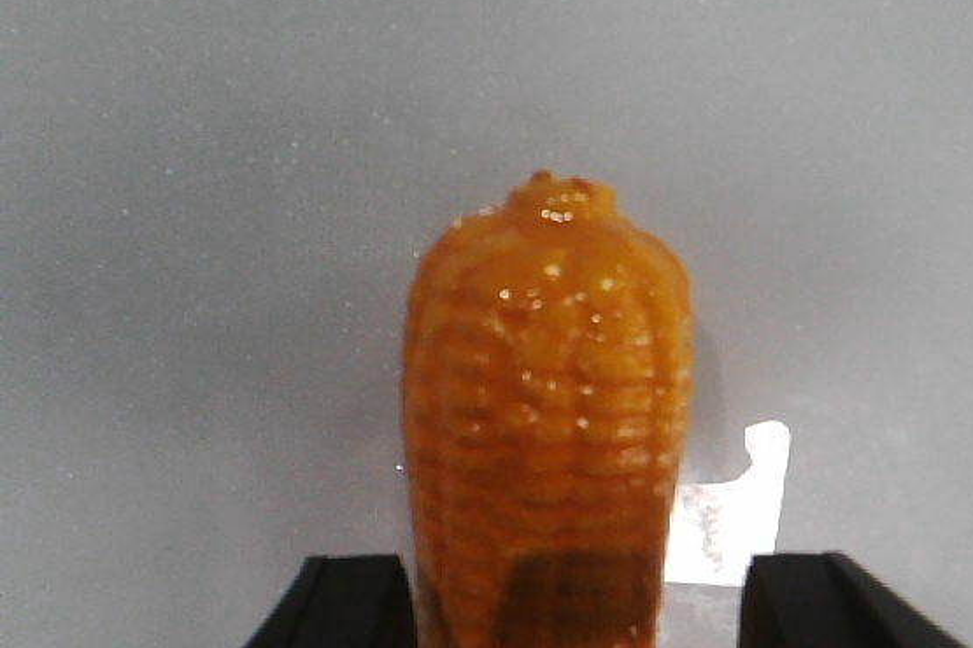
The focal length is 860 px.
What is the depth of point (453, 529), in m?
0.12
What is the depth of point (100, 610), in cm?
16.7
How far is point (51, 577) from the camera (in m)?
0.17
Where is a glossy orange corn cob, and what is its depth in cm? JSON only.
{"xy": [547, 331], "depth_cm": 11.1}
